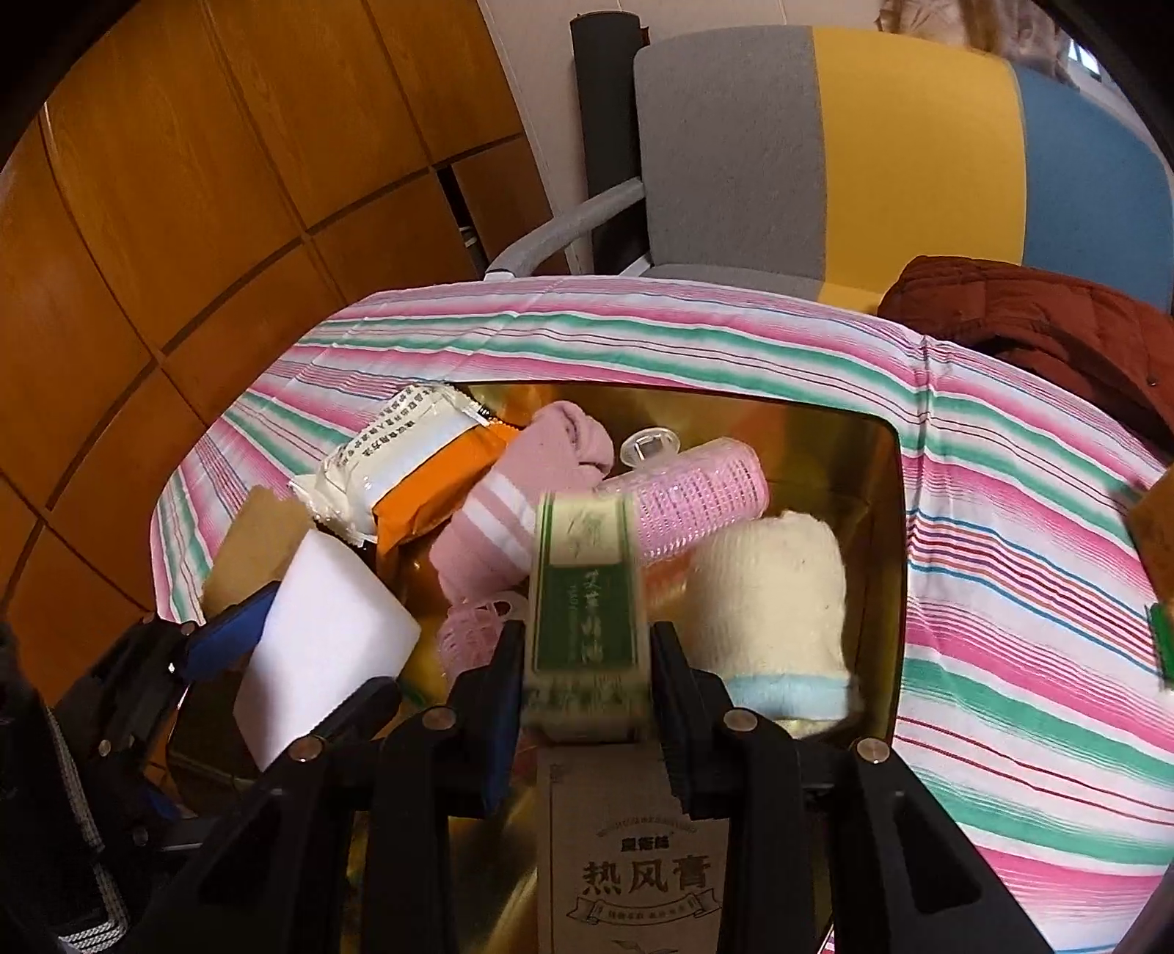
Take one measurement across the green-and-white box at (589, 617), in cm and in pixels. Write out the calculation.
Actual span: about 2.8 cm
Edges: (528, 616), (646, 618)
Span in the image = sqrt((646 - 528)^2 + (618 - 616)^2) = 118 px
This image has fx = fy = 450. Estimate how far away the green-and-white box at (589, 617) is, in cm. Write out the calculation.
Depth = focal length * actual span / span in the image = 450 * 2.8 / 118 = 10.7 cm
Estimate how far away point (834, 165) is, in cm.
50.4
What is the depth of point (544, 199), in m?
1.17
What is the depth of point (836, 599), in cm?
12.4
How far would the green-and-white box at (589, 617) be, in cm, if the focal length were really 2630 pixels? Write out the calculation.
Depth = focal length * actual span / span in the image = 2630 * 2.8 / 118 = 62.4 cm
